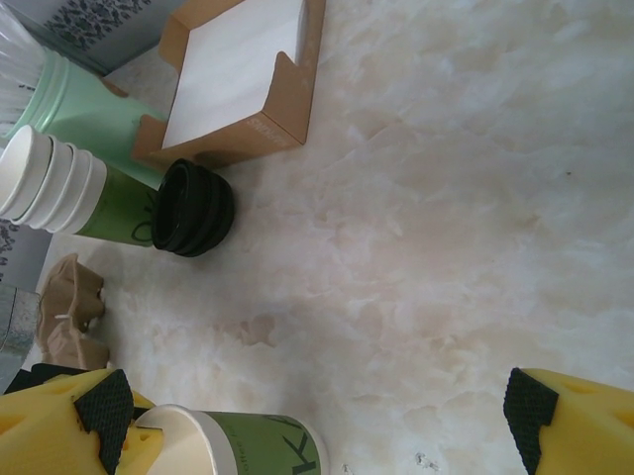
1. what's the gap in depth from the cup at pixel x=248, y=447 to the spot at pixel x=343, y=98
(A) 14.8 cm (B) 9.7 cm
A
2. what's the gap in depth from the spot at pixel x=490, y=412 to the spot at pixel x=376, y=82
(A) 11.7 cm (B) 5.4 cm
A
3. what's the gap in depth from the spot at pixel x=541, y=244 to the spot at pixel x=209, y=372
(A) 12.6 cm (B) 24.7 cm
A
4. What is the depth value of the spot at pixel x=617, y=99?
(A) 8.1 cm (B) 13.4 cm (C) 22.2 cm
C
5. Find the depth of the spot at pixel x=171, y=318.
(A) 40.3 cm (B) 62.7 cm (C) 26.0 cm
A
